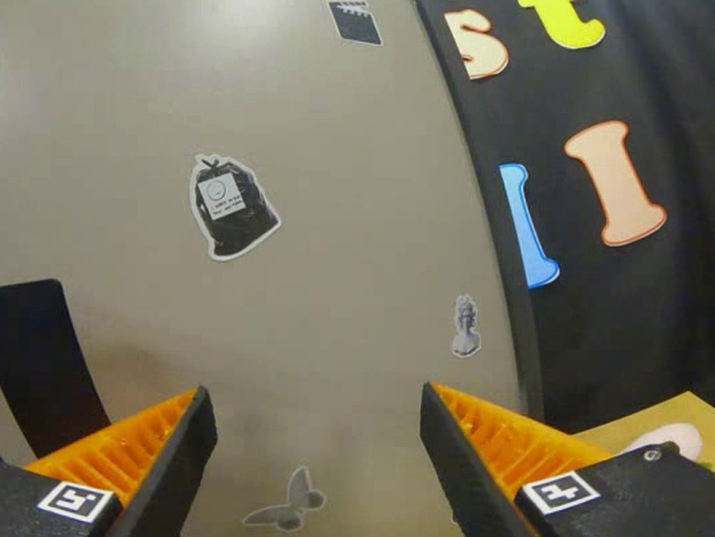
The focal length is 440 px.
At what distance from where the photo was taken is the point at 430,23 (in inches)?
12.94

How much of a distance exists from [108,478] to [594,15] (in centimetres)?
135.4

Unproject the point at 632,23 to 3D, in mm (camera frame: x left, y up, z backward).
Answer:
(-800, 704, -826)

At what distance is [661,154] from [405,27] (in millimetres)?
844

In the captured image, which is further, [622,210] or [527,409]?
[622,210]

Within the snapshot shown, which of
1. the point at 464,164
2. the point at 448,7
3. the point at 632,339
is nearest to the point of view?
the point at 464,164

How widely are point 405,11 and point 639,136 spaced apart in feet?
2.66

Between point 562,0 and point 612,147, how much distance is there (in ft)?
1.74

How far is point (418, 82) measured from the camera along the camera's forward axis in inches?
12.41

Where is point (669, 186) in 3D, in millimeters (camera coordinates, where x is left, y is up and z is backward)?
(-737, 172, -795)

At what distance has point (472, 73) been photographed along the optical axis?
94.9 centimetres

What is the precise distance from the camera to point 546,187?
0.88 m

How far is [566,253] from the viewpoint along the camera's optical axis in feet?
2.79

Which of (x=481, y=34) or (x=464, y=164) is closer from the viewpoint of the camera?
(x=464, y=164)

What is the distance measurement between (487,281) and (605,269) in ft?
2.14

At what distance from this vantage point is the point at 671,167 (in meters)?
0.79

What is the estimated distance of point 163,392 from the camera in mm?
159

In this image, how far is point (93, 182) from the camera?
0.465 ft

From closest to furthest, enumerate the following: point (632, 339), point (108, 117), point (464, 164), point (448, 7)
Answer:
1. point (108, 117)
2. point (464, 164)
3. point (632, 339)
4. point (448, 7)

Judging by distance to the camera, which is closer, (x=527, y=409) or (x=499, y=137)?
(x=527, y=409)

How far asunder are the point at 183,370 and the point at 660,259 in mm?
985

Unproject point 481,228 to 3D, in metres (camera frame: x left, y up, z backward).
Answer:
(-0.103, 0.035, -0.344)

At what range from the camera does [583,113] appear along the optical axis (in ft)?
2.85
